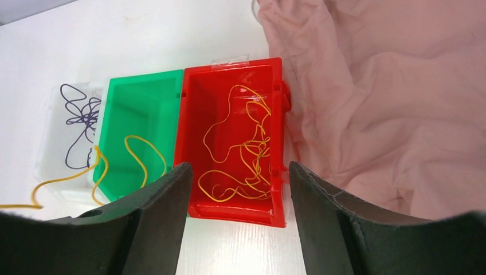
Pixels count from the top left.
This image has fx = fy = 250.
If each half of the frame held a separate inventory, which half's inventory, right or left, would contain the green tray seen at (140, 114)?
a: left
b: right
a
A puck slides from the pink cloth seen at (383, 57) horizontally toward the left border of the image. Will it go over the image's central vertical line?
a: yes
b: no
a
